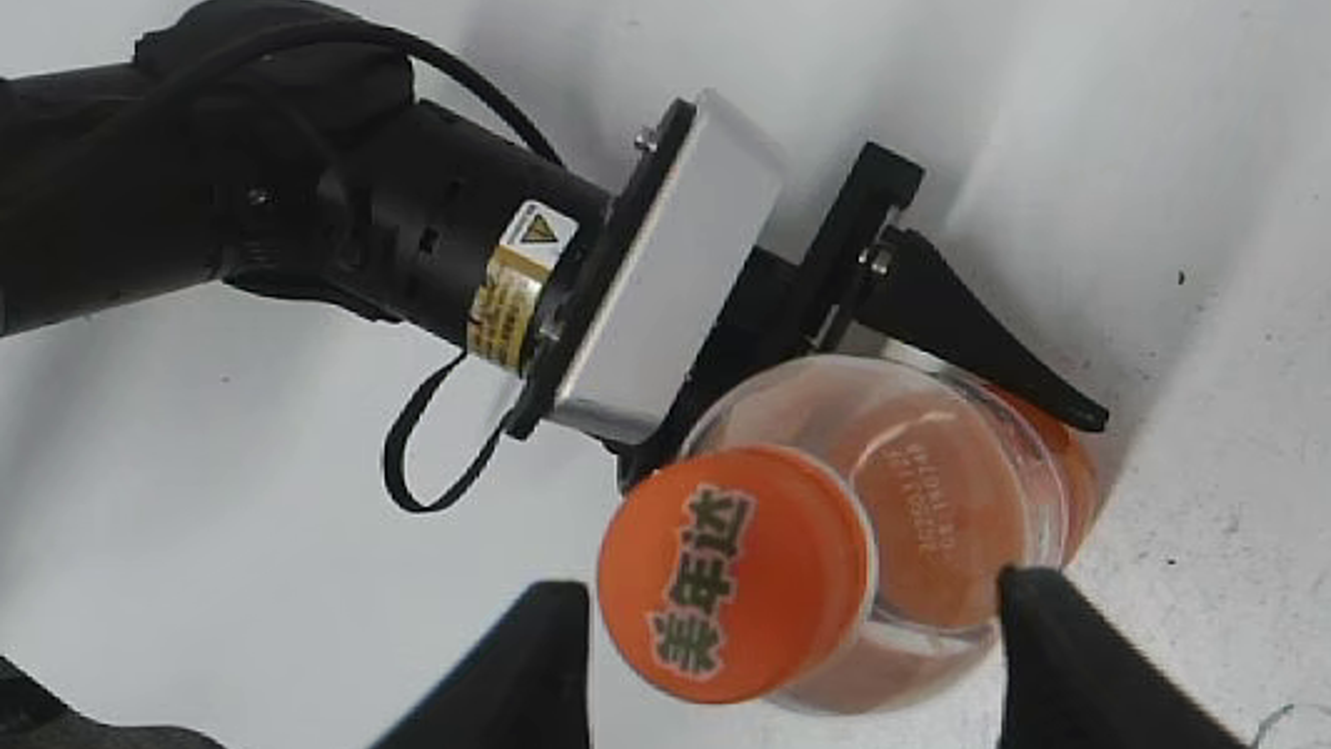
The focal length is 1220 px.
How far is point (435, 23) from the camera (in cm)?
42.6
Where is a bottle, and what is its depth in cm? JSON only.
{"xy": [812, 562], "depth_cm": 13.6}
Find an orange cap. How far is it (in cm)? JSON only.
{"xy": [740, 553], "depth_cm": 13.4}
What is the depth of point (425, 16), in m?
0.428
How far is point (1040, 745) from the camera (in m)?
0.101
